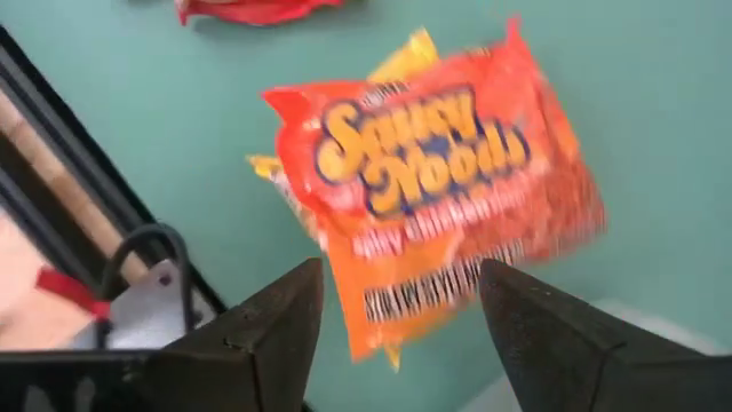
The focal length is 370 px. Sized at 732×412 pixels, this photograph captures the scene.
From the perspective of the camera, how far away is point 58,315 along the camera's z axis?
0.221m

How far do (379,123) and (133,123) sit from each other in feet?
0.598

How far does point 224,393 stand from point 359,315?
0.109 meters

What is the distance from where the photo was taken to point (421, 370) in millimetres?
247

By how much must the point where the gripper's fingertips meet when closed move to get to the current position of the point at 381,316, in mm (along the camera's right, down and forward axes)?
(-5, 26, 48)

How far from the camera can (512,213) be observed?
158 millimetres

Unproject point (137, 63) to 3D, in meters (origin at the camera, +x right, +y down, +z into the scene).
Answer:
(-0.149, -0.094, 0.236)

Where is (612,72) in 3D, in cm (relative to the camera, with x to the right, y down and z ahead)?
(14.0, -7.9, 21.1)

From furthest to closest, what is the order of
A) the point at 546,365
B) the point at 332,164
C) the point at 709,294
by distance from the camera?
the point at 709,294 → the point at 332,164 → the point at 546,365

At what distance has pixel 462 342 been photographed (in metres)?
0.242

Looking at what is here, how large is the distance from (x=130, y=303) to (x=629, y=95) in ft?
1.043

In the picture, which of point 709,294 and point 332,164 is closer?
point 332,164

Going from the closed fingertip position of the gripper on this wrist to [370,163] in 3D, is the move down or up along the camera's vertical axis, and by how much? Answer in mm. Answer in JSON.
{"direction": "up", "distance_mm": 38}

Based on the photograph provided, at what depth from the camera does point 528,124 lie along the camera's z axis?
0.162 meters

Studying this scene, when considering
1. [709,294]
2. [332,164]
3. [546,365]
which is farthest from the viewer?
[709,294]

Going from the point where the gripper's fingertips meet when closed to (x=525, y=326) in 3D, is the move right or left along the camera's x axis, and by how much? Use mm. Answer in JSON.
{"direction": "right", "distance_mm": 24}

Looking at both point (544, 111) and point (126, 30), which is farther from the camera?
point (126, 30)

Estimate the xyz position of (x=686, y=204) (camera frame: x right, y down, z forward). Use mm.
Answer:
(189, -3, 218)

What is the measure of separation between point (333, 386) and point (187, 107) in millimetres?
210

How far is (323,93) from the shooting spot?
6.03 inches

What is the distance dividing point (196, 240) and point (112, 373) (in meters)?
0.232

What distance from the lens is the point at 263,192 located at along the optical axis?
24.1 cm

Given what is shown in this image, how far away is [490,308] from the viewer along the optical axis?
99mm

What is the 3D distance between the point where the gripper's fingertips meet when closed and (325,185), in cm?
5.7

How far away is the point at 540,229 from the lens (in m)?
0.162

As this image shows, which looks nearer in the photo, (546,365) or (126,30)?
(546,365)

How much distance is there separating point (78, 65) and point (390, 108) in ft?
0.725
